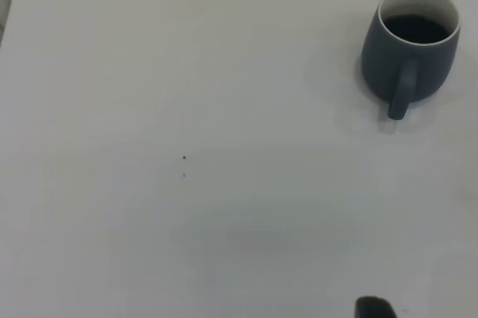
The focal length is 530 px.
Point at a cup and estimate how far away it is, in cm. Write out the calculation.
Pixel: (410, 43)
Endpoints: (363, 45), (450, 67)
Apparent span = sqrt((450 - 363)^2 + (67 - 45)^2) = 90 px
Actual span: about 9.2 cm
Distance from the camera = focal length * actual span / apparent span = 530 * 9.2 / 90 = 54.2 cm
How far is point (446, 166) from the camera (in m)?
0.542
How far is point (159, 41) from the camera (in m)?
0.618
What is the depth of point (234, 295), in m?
0.488
